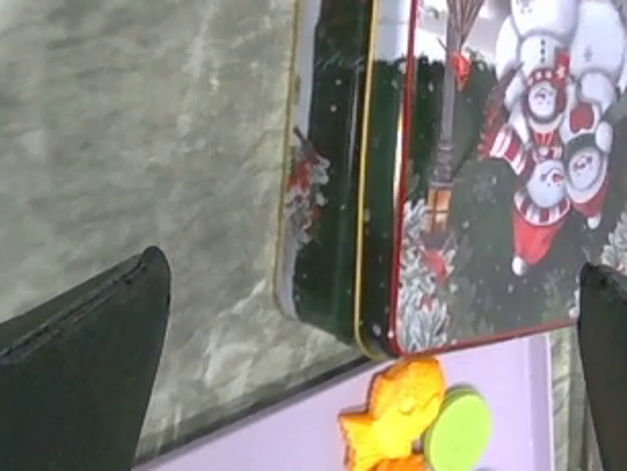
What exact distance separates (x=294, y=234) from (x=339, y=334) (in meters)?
0.045

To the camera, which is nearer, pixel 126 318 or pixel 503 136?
pixel 126 318

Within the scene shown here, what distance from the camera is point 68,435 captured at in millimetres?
113

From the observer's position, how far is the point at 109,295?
0.415 ft

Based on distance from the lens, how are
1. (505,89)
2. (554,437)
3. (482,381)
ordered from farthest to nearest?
(554,437)
(482,381)
(505,89)

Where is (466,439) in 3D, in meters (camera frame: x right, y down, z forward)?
(0.079, 0.104, 0.411)

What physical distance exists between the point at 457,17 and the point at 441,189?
0.207 ft

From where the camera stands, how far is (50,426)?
0.351 ft

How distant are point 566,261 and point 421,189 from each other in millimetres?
101

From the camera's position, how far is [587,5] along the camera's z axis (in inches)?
12.93

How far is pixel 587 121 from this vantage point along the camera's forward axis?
0.340m

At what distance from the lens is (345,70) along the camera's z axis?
0.296 metres

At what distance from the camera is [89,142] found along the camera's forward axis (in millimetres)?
284

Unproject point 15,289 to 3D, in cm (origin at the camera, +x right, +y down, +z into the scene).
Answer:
(-9.8, 1.8, 28.0)

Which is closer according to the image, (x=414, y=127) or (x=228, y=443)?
(x=414, y=127)

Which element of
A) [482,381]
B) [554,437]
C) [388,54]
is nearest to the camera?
[388,54]

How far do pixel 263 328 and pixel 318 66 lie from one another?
110mm

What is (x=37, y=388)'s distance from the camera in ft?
0.339

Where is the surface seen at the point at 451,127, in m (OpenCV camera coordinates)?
(0.051, -0.039, 0.289)

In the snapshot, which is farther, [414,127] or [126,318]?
[414,127]

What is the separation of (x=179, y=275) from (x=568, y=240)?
16.6 centimetres

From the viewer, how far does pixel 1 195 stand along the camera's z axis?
0.271 meters

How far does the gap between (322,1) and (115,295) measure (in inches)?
8.20
